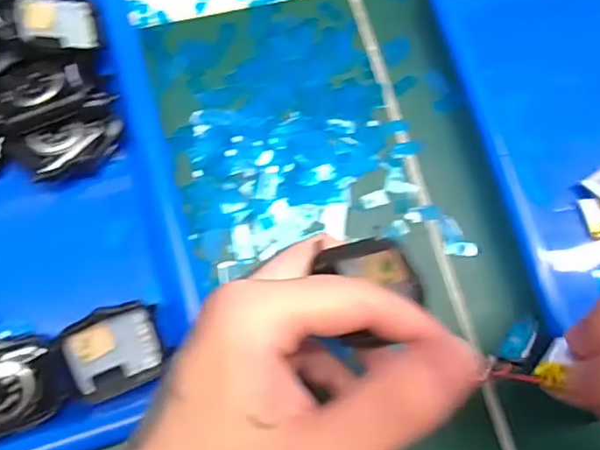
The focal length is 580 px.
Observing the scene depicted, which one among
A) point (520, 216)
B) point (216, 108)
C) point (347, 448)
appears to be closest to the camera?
point (347, 448)

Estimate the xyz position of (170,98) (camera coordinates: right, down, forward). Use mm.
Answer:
(-72, -70, 314)

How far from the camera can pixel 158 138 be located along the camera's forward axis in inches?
11.13

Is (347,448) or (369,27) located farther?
(369,27)

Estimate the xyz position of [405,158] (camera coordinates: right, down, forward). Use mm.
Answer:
(57, -37, 319)

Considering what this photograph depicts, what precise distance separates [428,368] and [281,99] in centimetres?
18.9

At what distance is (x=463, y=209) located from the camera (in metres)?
0.32

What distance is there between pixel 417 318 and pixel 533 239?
0.359 ft

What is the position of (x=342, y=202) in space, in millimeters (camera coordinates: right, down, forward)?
(22, -13, 308)

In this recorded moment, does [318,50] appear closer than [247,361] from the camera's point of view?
No

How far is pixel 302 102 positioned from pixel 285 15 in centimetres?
5.8

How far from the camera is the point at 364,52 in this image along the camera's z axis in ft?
1.09

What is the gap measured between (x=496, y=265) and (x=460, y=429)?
8.2cm

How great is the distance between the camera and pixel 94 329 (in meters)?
0.27

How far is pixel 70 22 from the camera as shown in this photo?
0.961 feet

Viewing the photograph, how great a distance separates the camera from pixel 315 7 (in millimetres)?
334

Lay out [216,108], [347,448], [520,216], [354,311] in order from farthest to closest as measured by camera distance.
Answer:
[216,108]
[520,216]
[354,311]
[347,448]

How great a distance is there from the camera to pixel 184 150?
0.31 metres

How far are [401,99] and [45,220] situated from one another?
203mm

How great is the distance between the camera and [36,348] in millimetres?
261

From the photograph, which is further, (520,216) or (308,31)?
(308,31)

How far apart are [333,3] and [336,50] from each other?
0.03 metres

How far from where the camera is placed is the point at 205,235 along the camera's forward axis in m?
0.30
